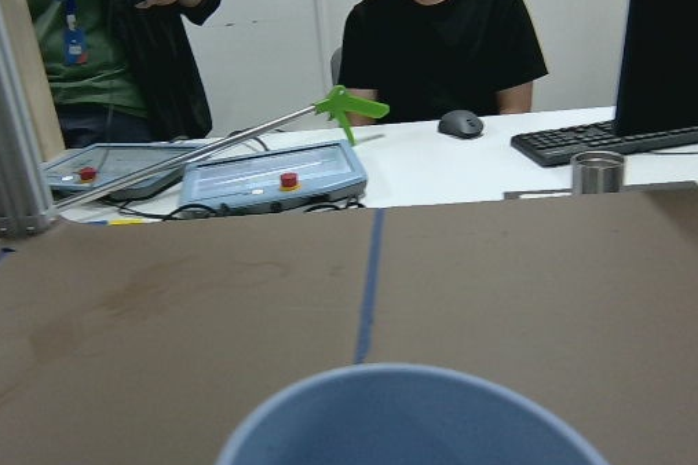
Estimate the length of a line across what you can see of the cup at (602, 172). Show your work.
Actual span ~ 5.2 cm
Edges: (572, 172), (622, 172)
Apparent span = 622 - 572 = 50 px
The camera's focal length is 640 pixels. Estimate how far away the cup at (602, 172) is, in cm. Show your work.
Depth = focal length * actual span / apparent span = 640 * 5.2 / 50 = 66.6 cm
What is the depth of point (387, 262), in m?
0.578
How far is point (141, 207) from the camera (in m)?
1.036
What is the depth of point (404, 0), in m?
1.488
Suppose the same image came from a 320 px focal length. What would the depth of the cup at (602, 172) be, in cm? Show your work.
Depth = focal length * actual span / apparent span = 320 * 5.2 / 50 = 33.3 cm
